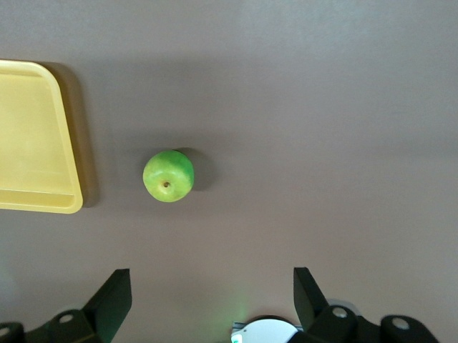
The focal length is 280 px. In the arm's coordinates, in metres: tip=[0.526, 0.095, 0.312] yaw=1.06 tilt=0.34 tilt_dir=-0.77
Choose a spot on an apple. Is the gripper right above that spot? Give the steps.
Apple: at (168, 176)
Going straight down, the gripper lands at: (238, 125)
Error right in the image ≈ -0.104 m
Error up in the image ≈ -0.060 m
Image right, in the arm's axes = (cos(yaw), sin(yaw)) = (cos(1.06), sin(1.06)) = (0.489, 0.872)
Image up, in the arm's axes = (-sin(yaw), cos(yaw)) = (-0.872, 0.489)
Move = error right × image right + error up × image up = -0.104 × (0.489, 0.872) + (-0.060) × (-0.872, 0.489) = (0.001, -0.120) m
New position = tip + move = (0.526, 0.095) + (0.001, -0.120) = (0.527, -0.025) m
Length of the move = √(0.001² + (-0.120)²) = 0.120 m
Lined up (within 0.02 m)? 0.120 ≥ 0.02, so no
